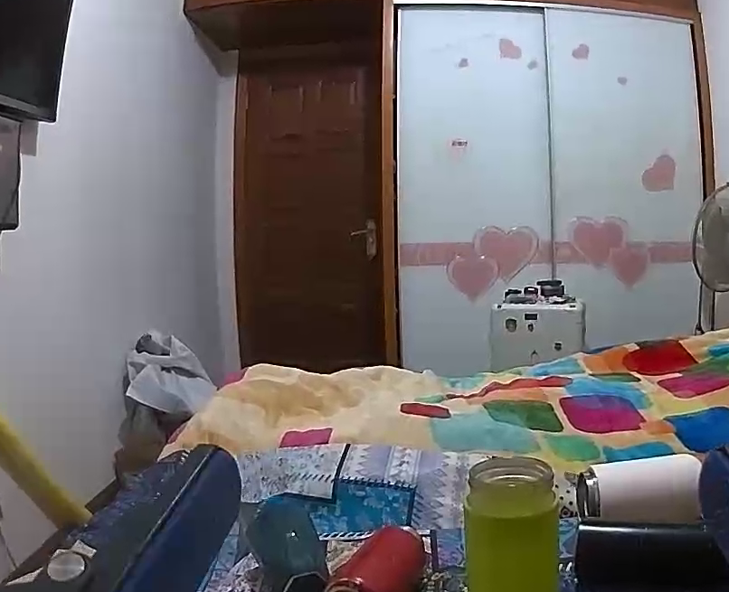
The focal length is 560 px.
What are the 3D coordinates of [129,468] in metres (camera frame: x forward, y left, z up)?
(1.874, 0.896, -0.627)

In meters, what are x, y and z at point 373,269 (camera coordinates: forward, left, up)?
(3.055, -0.051, 0.144)

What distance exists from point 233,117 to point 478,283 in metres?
1.738

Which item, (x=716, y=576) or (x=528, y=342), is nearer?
(x=716, y=576)

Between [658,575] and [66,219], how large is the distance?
1813 mm

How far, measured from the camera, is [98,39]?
5.557 feet

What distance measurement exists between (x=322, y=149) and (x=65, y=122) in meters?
1.672

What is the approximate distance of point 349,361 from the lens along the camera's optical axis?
3.115m

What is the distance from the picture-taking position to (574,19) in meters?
2.251

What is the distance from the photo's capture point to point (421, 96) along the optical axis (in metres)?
2.386

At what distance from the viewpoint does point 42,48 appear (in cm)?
127.4

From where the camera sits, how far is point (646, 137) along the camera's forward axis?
2.265 m

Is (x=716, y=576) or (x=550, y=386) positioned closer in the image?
(x=716, y=576)

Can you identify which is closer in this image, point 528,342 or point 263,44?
point 528,342

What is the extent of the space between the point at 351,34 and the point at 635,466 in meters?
2.881

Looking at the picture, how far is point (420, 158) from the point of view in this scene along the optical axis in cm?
241.4

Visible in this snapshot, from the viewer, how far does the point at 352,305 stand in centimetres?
308.7

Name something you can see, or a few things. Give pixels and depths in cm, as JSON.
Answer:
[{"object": "yellow padded rail", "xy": [23, 460], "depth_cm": 127.5}, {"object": "white cup", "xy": [643, 488], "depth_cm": 50.2}, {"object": "red cup", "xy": [376, 578], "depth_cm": 42.5}, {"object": "bed", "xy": [652, 414], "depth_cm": 98.8}, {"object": "green cup", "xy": [512, 581], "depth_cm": 30.3}, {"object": "black cup", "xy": [652, 556], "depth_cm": 40.6}]
